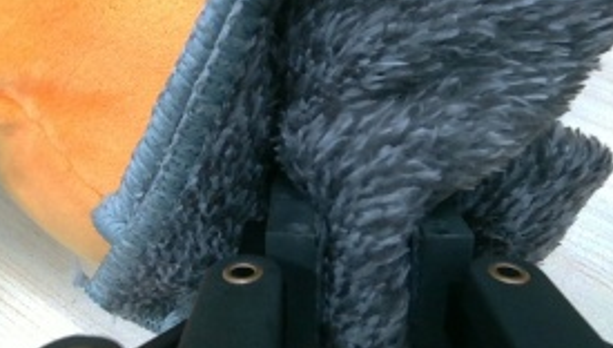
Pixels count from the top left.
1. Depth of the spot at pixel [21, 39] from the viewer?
0.093 m.
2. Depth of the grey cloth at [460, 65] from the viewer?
0.069 m.
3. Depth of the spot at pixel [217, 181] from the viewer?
0.077 m.
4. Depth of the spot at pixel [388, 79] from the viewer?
0.071 m.
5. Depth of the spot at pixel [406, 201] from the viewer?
0.073 m.
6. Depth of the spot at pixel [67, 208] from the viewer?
0.093 m.
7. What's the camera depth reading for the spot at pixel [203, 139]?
0.073 m.
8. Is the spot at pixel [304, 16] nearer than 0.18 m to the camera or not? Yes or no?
Yes.
